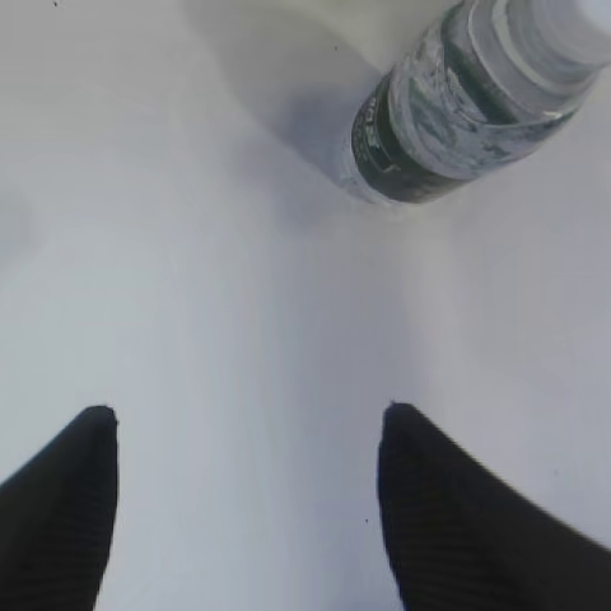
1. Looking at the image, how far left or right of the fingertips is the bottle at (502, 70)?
right 74 mm
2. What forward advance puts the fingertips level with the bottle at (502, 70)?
95 mm
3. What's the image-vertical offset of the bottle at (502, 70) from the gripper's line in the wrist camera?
up 65 mm
